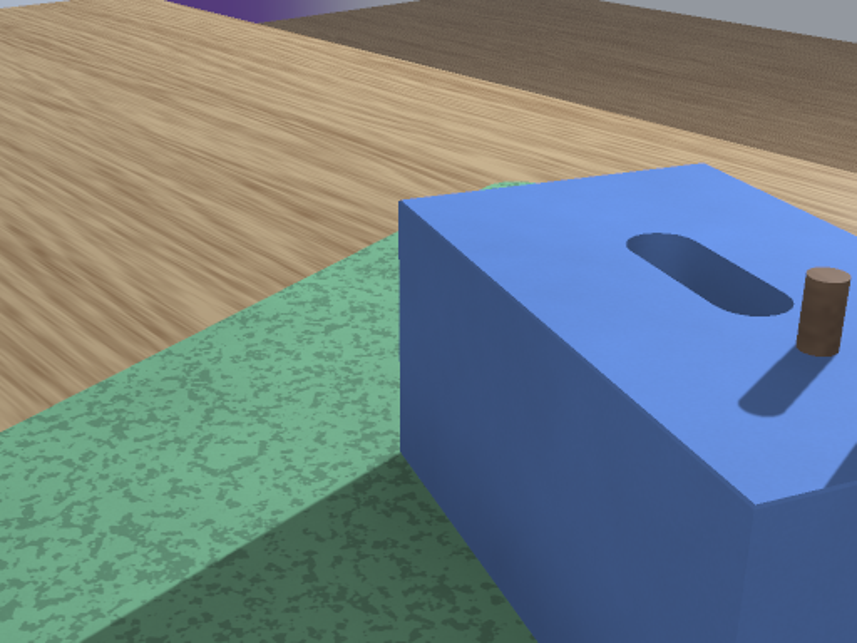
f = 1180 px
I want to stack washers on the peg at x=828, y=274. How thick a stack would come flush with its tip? 1.5 centimeters
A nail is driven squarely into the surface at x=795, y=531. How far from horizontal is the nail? 0 degrees
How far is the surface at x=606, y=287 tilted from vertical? 90 degrees
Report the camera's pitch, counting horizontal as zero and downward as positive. 24 degrees
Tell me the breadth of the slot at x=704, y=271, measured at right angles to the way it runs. 1.7 centimeters
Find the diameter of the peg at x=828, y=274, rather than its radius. 0.8 centimeters
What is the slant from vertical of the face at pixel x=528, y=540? 0 degrees
